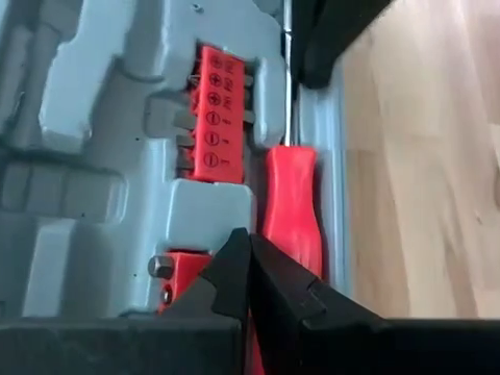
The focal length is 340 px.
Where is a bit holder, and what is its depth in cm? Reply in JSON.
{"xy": [217, 113], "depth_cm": 11.5}
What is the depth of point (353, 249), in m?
0.14
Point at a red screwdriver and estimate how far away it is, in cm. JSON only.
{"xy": [292, 213], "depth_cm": 11.1}
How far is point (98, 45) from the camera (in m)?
0.10
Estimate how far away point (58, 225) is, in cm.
9.8
